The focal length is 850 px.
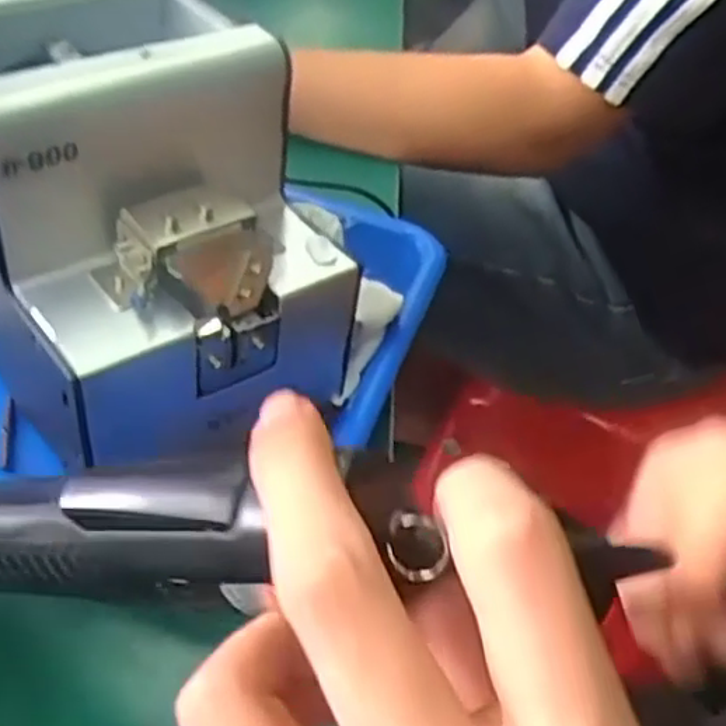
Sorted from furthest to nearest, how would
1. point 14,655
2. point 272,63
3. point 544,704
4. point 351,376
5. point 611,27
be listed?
point 611,27 → point 351,376 → point 272,63 → point 14,655 → point 544,704

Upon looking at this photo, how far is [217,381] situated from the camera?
326 millimetres

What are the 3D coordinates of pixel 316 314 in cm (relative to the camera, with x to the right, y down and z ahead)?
(-1.9, -1.9, 34.2)

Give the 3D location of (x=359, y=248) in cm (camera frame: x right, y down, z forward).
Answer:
(-0.2, -5.9, 44.9)

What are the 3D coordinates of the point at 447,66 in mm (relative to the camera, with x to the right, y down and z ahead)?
(54, -191, 568)

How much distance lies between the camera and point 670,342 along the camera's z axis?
0.715 meters

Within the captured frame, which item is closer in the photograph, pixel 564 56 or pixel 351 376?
pixel 351 376

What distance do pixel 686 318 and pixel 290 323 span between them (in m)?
0.462

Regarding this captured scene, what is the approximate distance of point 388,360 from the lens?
0.388 meters

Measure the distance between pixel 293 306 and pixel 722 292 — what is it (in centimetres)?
46.8

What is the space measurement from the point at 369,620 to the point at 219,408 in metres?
0.201

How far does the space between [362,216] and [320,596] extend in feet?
1.129

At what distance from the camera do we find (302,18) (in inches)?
36.27

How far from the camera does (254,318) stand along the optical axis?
322 mm

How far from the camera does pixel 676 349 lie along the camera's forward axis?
719 mm

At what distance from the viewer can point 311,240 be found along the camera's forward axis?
1.130 ft

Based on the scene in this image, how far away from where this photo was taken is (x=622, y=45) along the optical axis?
21.06 inches

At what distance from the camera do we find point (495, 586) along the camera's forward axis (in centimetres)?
14.3

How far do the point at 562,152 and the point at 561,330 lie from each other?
197mm

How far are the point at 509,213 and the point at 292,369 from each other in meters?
0.392

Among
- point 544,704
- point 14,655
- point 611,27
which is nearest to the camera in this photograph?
point 544,704

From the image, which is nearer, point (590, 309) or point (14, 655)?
point (14, 655)

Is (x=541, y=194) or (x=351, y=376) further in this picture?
(x=541, y=194)
